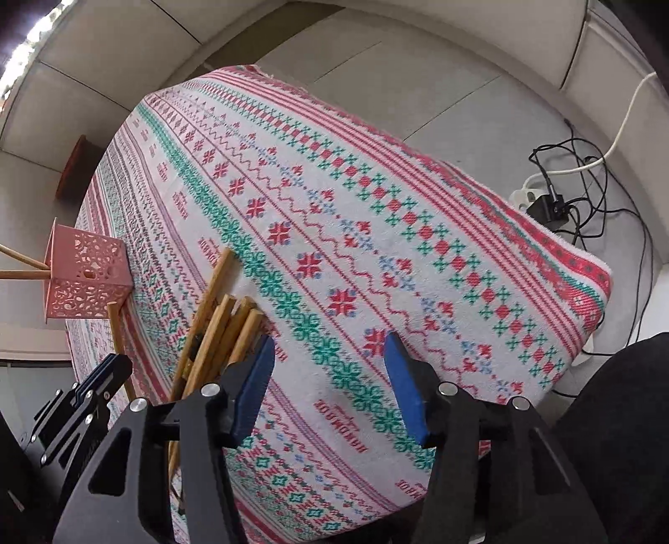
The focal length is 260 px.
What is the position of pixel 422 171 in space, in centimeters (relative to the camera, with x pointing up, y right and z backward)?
(5.8, 5.1, -12.8)

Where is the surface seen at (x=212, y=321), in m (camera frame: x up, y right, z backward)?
(-0.028, -0.075, -0.150)

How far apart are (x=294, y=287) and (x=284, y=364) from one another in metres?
0.046

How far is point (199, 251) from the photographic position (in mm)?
177

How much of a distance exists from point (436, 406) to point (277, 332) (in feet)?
0.339

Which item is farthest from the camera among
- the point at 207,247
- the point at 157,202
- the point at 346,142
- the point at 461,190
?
the point at 157,202

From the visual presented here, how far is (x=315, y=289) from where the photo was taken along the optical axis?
0.141 metres

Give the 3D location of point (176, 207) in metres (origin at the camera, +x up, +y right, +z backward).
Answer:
(0.062, -0.139, -0.196)

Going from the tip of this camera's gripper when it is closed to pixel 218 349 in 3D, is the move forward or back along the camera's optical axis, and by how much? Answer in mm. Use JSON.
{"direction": "forward", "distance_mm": 23}

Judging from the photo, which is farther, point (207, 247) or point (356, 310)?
point (207, 247)

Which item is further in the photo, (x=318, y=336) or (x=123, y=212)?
(x=123, y=212)

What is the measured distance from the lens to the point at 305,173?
0.498 ft

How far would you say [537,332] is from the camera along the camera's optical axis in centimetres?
9.6

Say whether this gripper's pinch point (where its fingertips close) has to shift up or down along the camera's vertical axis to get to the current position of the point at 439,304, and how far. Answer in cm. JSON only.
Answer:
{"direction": "up", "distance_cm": 2.3}

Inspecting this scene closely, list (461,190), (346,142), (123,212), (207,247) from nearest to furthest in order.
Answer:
(461,190)
(346,142)
(207,247)
(123,212)

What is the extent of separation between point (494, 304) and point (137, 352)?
0.298 meters

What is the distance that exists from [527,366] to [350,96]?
1.828 ft

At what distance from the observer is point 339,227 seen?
0.458 feet

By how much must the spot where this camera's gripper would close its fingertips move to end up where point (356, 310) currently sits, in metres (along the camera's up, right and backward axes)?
(0.019, 0.012, -0.003)

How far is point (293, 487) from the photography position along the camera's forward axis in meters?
0.129

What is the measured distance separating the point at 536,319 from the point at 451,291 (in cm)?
5.0

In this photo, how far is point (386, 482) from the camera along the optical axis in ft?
0.369

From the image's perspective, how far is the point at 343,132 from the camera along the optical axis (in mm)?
146

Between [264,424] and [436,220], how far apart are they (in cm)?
15.8

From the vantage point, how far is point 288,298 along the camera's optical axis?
5.78 inches

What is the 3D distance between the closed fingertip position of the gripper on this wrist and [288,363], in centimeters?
3.2
